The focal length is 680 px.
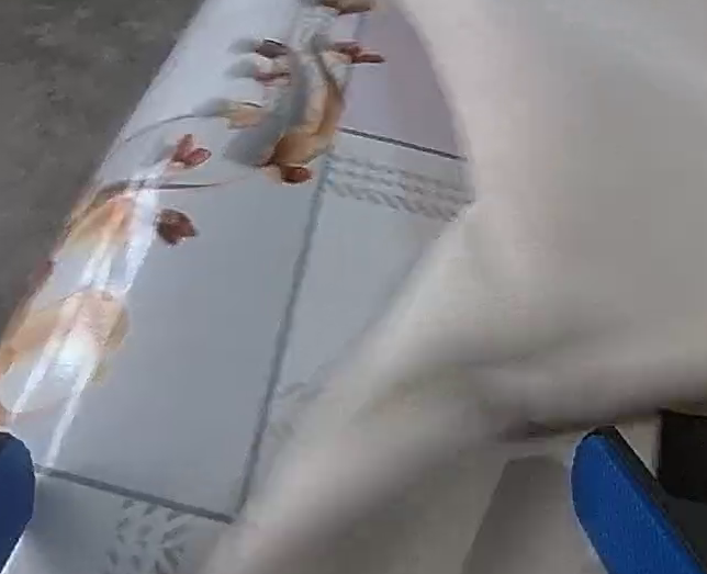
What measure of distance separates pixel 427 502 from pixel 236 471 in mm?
34

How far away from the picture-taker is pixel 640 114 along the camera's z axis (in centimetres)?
15.0

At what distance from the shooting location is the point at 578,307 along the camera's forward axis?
0.123 metres

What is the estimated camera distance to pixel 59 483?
0.109m

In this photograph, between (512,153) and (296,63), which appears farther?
(296,63)

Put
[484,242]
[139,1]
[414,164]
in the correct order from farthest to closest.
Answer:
[139,1] > [414,164] > [484,242]

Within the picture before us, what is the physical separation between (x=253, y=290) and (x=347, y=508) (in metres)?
0.048

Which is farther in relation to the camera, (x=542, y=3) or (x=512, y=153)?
(x=542, y=3)

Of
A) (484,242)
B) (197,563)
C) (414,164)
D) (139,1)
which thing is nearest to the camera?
(197,563)

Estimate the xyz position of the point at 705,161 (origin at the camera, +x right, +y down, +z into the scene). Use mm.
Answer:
(86, -29, 146)

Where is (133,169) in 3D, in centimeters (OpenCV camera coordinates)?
(-5.4, -2.9, 15.8)

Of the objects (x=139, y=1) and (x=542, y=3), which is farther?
(x=139, y=1)

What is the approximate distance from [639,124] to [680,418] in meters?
0.069

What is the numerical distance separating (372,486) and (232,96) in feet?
0.340

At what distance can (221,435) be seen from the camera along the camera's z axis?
4.59 inches

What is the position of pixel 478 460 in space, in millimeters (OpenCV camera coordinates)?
(23, 31, 118)

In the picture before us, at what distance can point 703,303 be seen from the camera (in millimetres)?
127

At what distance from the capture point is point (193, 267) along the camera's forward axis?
136mm

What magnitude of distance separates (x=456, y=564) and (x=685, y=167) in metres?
0.102

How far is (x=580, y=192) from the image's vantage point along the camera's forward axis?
135 mm

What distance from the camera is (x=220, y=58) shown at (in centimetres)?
17.7

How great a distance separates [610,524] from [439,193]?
3.27 inches

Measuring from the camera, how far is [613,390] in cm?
12.1
